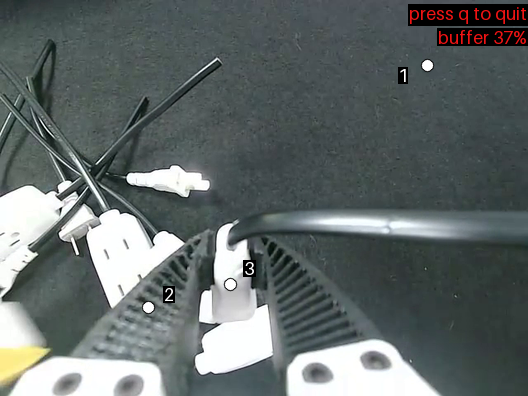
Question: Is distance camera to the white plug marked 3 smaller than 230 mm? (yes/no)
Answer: Yes

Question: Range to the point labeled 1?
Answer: The z-distance from the camera to the point labeled 1 is 247 mm.

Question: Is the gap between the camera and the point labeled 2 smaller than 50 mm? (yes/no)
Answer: No

